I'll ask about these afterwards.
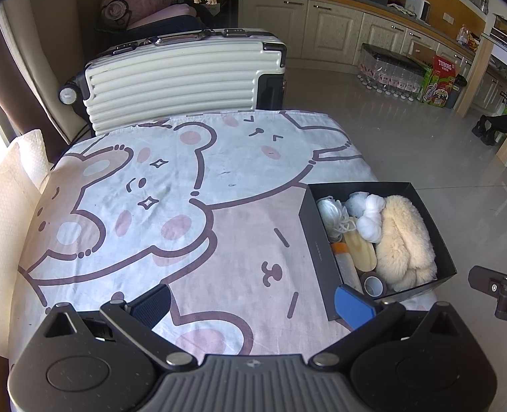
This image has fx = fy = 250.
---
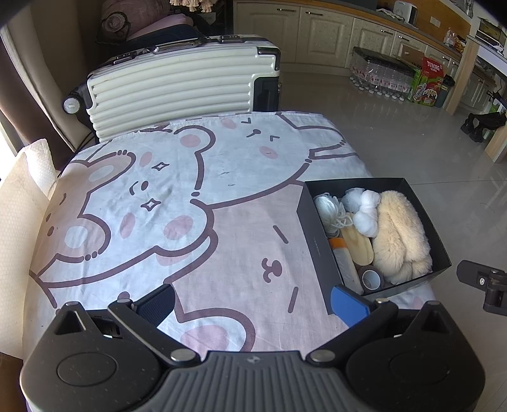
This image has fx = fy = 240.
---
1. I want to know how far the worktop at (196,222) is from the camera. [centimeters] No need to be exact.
About 37 cm from the camera.
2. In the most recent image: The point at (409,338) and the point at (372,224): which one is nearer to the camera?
The point at (409,338) is the nearer one.
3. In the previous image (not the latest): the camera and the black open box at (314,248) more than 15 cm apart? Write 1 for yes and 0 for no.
1
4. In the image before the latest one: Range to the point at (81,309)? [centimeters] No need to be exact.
Maybe 27 cm.
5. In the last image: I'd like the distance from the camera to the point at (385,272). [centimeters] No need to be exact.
It's roughly 30 cm from the lens.
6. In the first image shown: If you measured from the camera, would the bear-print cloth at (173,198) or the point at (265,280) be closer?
Going with the point at (265,280).
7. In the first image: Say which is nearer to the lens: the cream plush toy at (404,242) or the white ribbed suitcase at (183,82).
The cream plush toy sits closer.
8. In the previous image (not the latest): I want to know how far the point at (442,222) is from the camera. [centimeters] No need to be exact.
The point at (442,222) sits about 63 cm away.
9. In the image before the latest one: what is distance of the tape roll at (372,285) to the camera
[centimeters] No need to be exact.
Estimated at 29 cm.
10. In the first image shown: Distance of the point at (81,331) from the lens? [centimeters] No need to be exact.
Looks like 6 cm.
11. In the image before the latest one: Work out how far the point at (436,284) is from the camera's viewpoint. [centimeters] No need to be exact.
Close to 27 cm.
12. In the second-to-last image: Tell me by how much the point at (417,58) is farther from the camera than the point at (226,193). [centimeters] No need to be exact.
Approximately 77 cm.
